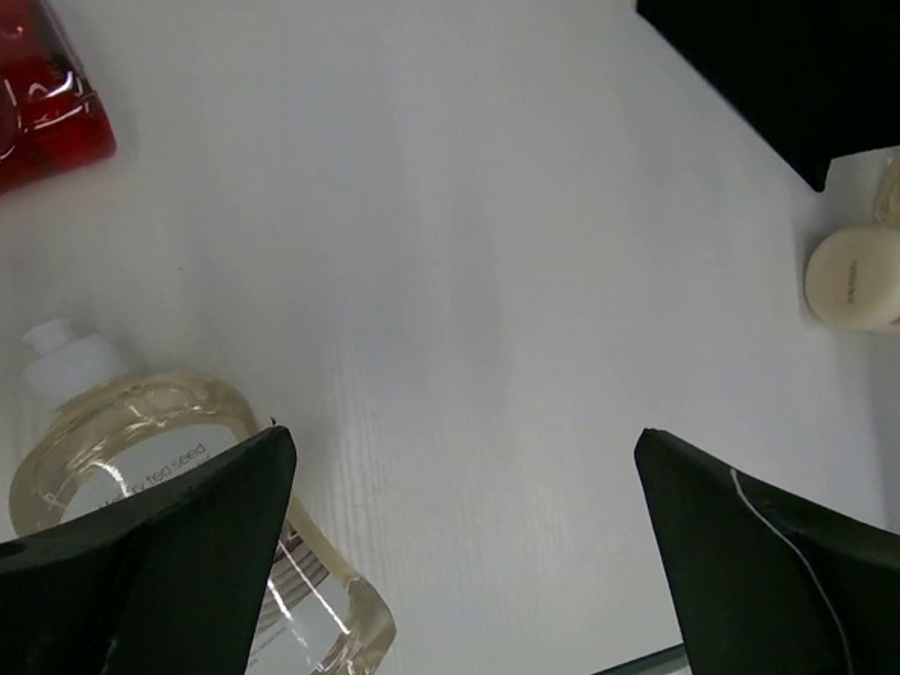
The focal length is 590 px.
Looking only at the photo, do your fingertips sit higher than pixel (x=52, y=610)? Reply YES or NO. YES
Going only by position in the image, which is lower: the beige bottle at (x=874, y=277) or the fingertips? The fingertips
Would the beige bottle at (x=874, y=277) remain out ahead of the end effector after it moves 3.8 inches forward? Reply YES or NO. YES
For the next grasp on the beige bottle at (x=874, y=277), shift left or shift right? Right
